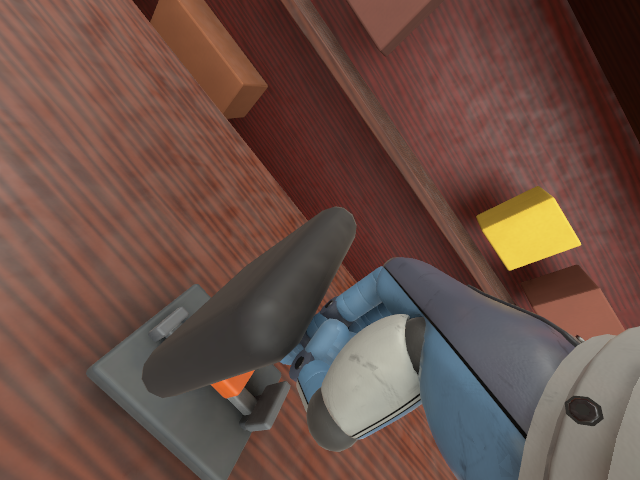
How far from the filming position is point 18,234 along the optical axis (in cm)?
24.9

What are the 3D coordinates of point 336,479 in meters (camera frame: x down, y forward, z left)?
(0.339, 0.370, -0.023)

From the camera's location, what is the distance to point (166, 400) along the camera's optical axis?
0.236m

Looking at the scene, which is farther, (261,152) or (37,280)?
(261,152)

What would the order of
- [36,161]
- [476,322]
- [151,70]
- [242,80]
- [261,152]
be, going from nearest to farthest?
[476,322], [36,161], [151,70], [242,80], [261,152]

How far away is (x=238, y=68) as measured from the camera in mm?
929

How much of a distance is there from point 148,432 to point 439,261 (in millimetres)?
1370

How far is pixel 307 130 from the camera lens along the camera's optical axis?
129.8cm

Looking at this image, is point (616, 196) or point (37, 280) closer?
point (37, 280)

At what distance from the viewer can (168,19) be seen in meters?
0.890

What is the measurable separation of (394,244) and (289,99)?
35.60 inches

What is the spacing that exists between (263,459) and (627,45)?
118.9 centimetres

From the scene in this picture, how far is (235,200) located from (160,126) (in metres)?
0.166

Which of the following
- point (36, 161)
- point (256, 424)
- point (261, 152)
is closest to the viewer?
point (256, 424)

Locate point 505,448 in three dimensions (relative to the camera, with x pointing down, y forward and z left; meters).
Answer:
(0.037, 0.046, -0.033)

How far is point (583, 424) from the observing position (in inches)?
1.40

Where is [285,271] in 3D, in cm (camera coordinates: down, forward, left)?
(1.5, 12.6, 1.7)

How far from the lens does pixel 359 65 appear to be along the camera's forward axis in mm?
1101

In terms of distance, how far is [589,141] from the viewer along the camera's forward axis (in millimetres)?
963

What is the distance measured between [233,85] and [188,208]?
0.719m

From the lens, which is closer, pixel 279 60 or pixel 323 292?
pixel 323 292

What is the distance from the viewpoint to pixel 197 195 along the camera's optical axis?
42.4cm

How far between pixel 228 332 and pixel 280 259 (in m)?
0.045
